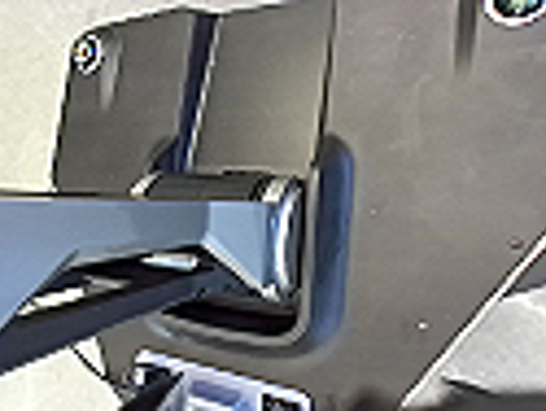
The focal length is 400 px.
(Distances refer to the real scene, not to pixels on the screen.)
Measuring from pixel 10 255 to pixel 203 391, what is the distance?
34.7 centimetres

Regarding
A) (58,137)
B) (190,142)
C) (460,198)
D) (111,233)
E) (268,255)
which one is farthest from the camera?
(58,137)

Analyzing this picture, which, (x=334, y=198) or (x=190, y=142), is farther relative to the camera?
(x=190, y=142)

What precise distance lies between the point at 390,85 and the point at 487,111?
0.302 ft

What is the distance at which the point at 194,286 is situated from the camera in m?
0.287

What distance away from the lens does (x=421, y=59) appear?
40.0cm

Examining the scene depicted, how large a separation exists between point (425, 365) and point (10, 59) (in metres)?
1.196

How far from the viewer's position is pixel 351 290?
15.27 inches

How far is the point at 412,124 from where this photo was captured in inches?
15.54

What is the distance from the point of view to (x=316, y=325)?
0.388m

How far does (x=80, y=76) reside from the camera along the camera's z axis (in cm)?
57.9

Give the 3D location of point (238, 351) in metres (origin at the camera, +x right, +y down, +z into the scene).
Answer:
(-0.038, 0.160, 0.430)

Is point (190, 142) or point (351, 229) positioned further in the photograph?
point (190, 142)

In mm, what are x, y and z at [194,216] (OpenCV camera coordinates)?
(-54, 7, 267)

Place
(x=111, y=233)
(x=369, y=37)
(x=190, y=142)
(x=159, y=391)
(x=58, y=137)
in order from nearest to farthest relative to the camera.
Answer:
(x=159, y=391) < (x=111, y=233) < (x=369, y=37) < (x=190, y=142) < (x=58, y=137)

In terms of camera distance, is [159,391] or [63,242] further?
[63,242]

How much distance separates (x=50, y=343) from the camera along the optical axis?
17.9 centimetres

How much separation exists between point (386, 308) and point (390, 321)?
0.040 feet

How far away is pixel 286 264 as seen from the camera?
0.352 m

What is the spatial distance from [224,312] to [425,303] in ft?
0.723

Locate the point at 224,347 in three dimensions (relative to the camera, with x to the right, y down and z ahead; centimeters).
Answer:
(-5.4, 15.9, 43.9)

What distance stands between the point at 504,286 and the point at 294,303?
0.653ft

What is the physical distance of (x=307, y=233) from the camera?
14.87 inches
